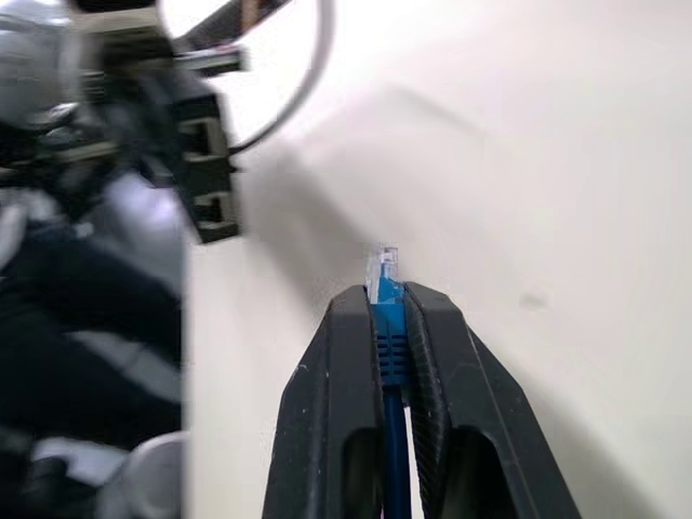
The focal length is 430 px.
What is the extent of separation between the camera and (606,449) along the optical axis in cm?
12.2

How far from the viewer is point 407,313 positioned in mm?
85

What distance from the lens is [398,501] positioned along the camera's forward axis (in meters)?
0.070

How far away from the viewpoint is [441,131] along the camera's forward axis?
0.258 metres

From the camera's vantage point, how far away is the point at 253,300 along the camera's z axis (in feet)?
0.803

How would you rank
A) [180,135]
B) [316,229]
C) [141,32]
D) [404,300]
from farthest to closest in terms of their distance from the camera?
1. [316,229]
2. [141,32]
3. [180,135]
4. [404,300]

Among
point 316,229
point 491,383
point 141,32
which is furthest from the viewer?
point 316,229

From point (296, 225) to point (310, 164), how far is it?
58mm

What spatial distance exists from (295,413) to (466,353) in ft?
0.095

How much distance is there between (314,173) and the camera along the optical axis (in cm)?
29.4

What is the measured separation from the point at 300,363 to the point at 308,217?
0.198 m

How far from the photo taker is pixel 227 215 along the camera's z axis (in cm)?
15.7

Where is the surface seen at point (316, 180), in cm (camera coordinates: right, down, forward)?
(-1.6, -5.3, 28.8)

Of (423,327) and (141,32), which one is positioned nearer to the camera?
(423,327)

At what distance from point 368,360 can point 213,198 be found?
0.104 m

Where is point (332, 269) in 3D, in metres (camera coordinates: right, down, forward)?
(-0.004, 0.006, 0.228)

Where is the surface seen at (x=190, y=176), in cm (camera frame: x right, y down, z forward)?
(-5.0, -2.8, 14.3)

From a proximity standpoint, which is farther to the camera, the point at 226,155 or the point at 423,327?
the point at 226,155

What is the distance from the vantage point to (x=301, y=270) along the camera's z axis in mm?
239

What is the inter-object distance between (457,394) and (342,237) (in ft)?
0.596

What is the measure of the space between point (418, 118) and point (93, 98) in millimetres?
186

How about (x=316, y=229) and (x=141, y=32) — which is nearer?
(x=141, y=32)

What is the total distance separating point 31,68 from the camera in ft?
0.731
